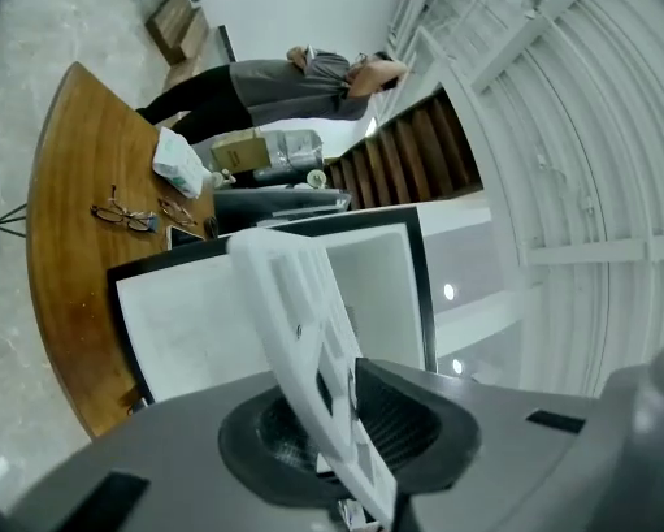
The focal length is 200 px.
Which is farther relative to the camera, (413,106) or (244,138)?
(413,106)

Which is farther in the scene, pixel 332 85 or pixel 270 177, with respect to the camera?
pixel 270 177

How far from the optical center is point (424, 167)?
2.10 meters

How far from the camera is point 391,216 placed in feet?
0.78

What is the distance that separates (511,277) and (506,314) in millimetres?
362

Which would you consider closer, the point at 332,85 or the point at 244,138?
the point at 332,85

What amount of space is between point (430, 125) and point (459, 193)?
926mm

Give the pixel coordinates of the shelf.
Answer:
[299, 327]

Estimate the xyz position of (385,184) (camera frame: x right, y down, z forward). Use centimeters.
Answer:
(71.5, -111.6, 249.2)

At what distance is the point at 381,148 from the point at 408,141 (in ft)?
1.36

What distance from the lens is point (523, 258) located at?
1.21 meters

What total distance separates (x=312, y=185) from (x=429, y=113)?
1.94 meters

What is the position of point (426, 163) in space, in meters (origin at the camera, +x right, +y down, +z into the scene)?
(1.121, -1.235, 2.040)

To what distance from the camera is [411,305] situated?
246 mm

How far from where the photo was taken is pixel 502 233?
1355mm

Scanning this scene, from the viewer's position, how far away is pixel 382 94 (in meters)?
2.65

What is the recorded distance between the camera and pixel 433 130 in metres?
1.88

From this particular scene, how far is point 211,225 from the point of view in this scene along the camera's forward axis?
1.821 feet
